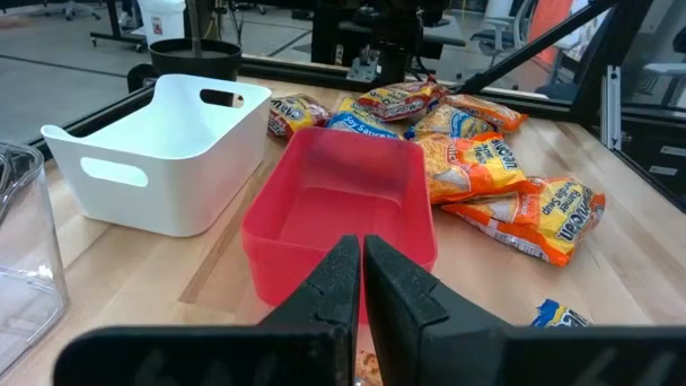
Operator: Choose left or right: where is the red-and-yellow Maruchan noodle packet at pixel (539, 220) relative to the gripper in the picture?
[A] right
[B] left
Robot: A
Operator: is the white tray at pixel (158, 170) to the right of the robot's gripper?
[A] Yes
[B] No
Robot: B
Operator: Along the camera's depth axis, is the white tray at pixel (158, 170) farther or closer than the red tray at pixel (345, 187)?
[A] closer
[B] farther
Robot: A
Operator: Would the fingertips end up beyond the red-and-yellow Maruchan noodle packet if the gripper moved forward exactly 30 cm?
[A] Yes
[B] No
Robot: A
